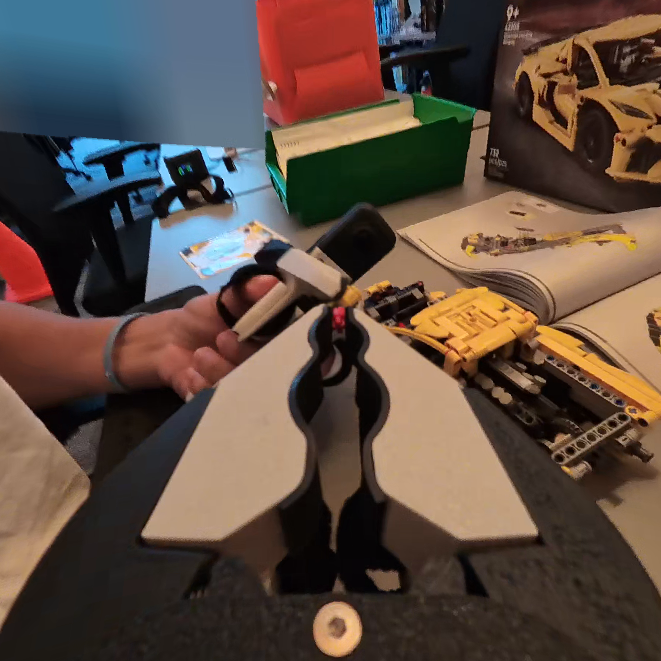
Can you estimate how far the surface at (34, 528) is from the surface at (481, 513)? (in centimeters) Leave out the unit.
33.1

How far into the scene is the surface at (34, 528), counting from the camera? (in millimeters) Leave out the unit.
278

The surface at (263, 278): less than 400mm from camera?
Yes.

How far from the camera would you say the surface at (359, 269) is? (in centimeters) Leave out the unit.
32.7

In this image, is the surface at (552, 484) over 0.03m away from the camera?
Yes.

